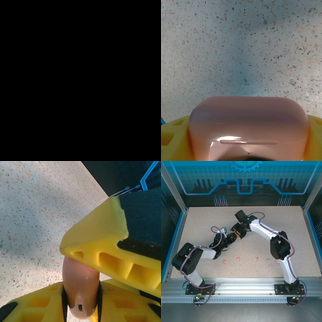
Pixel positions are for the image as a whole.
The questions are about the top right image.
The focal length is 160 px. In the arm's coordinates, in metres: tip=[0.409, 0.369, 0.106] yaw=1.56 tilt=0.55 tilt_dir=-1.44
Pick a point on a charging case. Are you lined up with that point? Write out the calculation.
Charging case: pixel (248, 118)
Going straight down, the gripper lands at: (249, 124)
Error right in the picture ≈ 0.007 m
Error up in the picture ≈ 0.020 m
Picture right, in the arm's axes = (cos(yaw), sin(yaw)) = (cos(1.56), sin(1.56)) = (0.011, 1.000)
Picture up, in the arm's axes = (-sin(yaw), cos(yaw)) = (-1.000, 0.011)
Move = error right · picture right + error up · picture up = 0.007 · (0.011, 1.000) + 0.020 · (-1.000, 0.011) = (-0.020, 0.007) m
Goal = tip + move = (0.409, 0.369) + (-0.020, 0.007) = (0.389, 0.376) m
Length of the move = √((-0.020)² + 0.007²) = 0.021 m
Lined up (within 0.02 m)? 0.021 ≥ 0.02, so no
